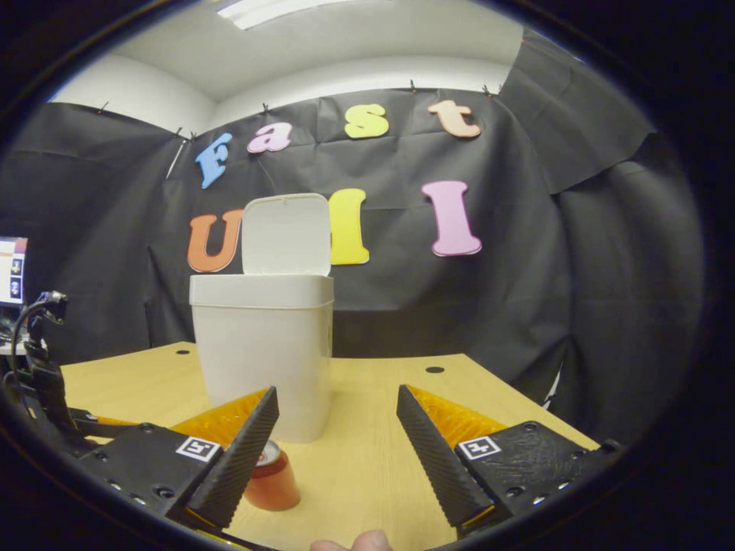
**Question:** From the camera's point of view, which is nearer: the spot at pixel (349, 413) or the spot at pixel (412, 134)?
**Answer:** The spot at pixel (349, 413), it seems.

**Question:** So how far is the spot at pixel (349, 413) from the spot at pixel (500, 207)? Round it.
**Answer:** roughly 82cm

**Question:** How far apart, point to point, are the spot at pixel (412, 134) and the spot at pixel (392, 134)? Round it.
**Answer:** The distance is about 8cm.

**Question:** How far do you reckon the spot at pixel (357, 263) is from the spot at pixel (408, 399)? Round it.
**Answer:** I'd say 68cm.

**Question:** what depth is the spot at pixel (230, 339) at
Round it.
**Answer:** Roughly 27cm from the viewpoint.

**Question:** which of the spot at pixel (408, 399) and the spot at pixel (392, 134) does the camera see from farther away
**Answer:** That's the spot at pixel (392, 134).

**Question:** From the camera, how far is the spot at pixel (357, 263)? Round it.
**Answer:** It's roughly 79cm from the lens.

